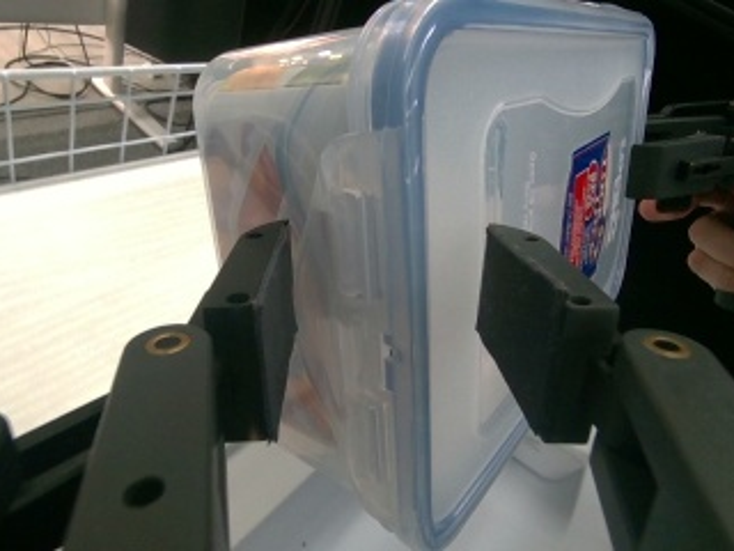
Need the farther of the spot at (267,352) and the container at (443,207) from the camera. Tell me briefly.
The container at (443,207), it's more distant.
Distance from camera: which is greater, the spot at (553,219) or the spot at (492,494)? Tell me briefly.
The spot at (492,494).
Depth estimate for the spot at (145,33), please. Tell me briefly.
168.9 cm from the camera.
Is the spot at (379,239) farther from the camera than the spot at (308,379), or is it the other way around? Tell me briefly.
The spot at (308,379) is more distant.
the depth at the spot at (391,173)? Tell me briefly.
The camera is 10.1 cm from the spot at (391,173).
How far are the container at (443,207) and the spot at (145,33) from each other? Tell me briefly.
They're about 193.5 cm apart.
